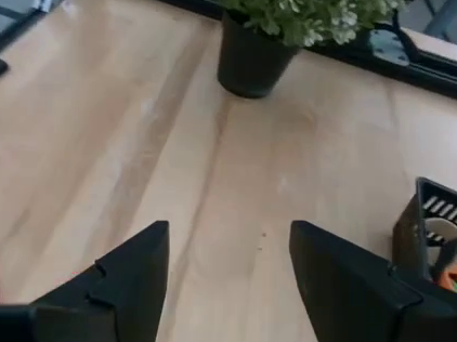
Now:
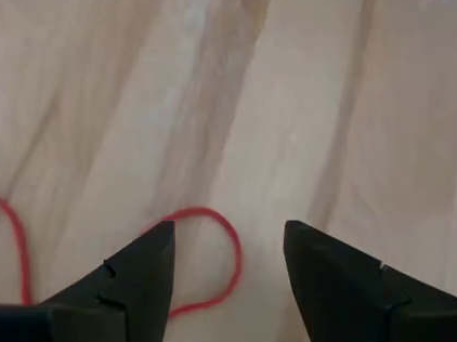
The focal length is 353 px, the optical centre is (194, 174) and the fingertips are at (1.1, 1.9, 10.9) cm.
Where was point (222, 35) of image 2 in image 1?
[129, 178]
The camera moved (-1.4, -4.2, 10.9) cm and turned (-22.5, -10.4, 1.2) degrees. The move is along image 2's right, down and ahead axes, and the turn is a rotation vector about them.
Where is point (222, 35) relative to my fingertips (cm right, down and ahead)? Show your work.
Match in image 1: (129, 178)
Lens distortion: small
With the camera's turn undone = (129, 178) rotated by (22.5, 10.4, -1.2) degrees = (191, 34)
Parallax in x = 191 - 222 = -31 px
Pixels from centre = 191 - 194 = -3 px
Depth = (focal length * move right - pixels from centre * move ahead) / parallax = (353 * (-1.4) - (-3) * 10.9) / (-31) = (-494.2 - (-32.7)) / (-31) = -461.5 / (-31) = 14.9 cm
Right of the camera = (x - centre x) * depth / focal length = (222 - 194) * 14.9 / 353 = 1.2 cm
Down from the camera = (y - centre y) * depth / focal length = (35 - 174) * 14.9 / 353 = -5.9 cm
Offset = (right, down, depth) - fingertips = (1.2, -5.9, 14.9) - (1.1, 1.9, 10.9) = (0.1, -7.8, 4.0) cm
Between the fingers? no
